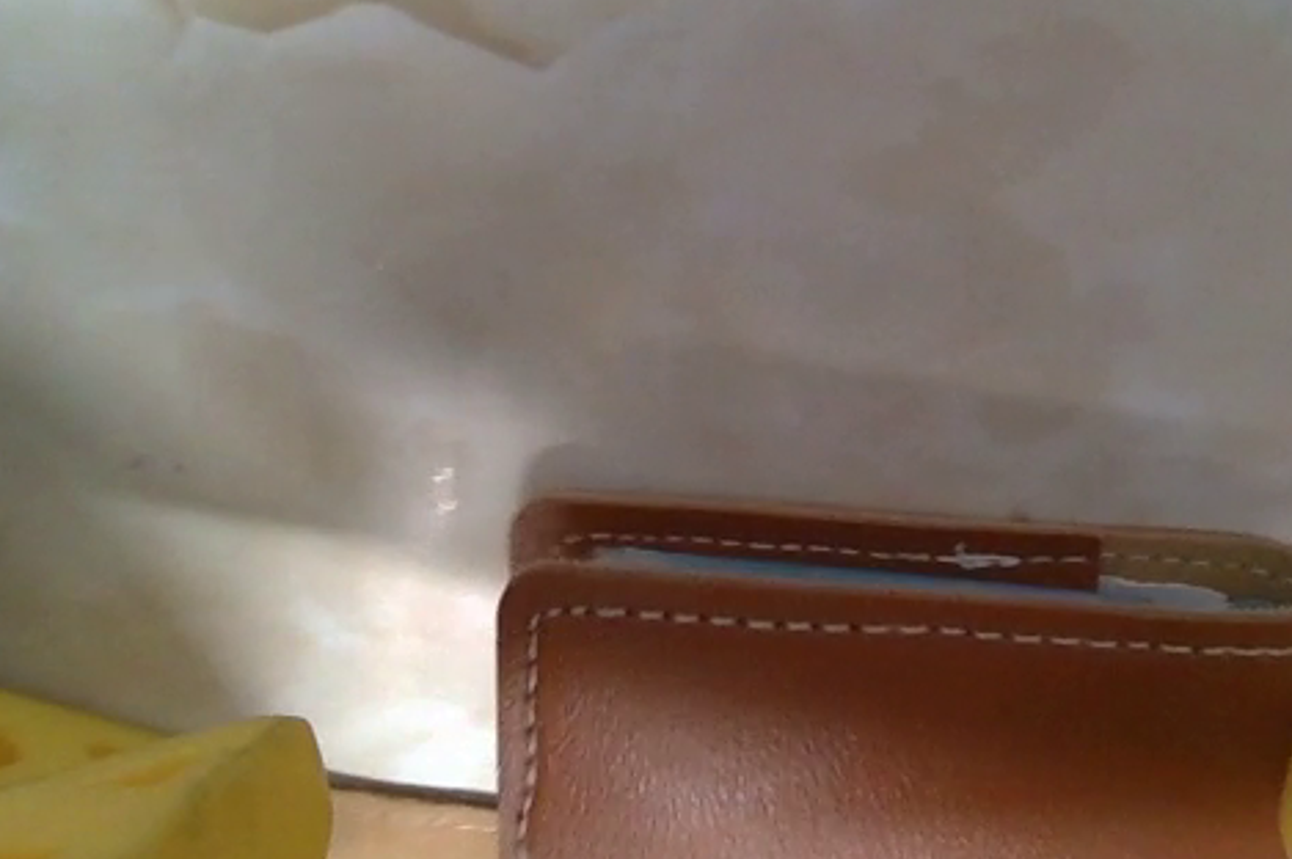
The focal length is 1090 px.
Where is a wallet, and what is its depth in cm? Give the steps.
Position in the image: (836, 758)
Edges: (502, 751), (1290, 751)
Apparent size = 1290 - 502 = 788 px
Physical size ~ 6.9 cm
Distance = focal length * physical size / apparent size = 1090 * 6.9 / 788 = 9.5 cm
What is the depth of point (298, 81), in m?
0.101
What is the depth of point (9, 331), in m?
0.113
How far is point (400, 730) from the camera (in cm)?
12.3
